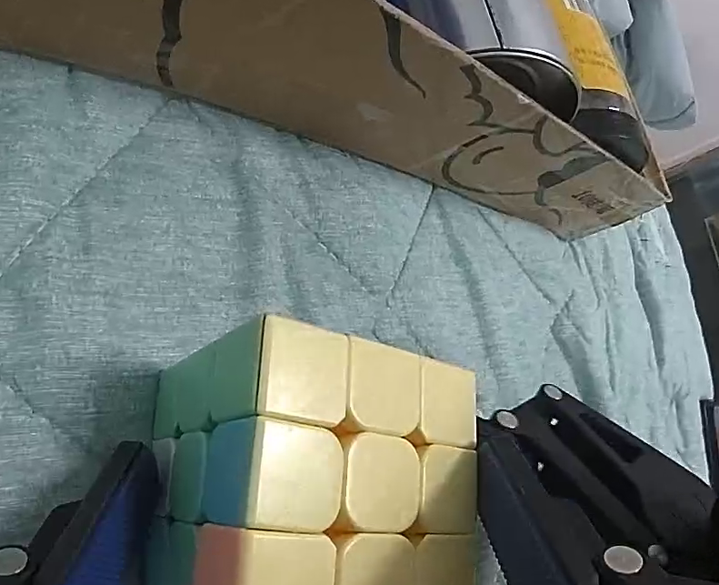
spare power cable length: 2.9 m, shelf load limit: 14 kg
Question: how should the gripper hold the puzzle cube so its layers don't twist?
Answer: gently, with even pressure on opposite sides

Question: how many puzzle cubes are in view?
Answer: one

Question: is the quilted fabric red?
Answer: no

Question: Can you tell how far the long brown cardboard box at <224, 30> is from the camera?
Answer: ~150 mm

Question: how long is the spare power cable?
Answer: 2.9 m

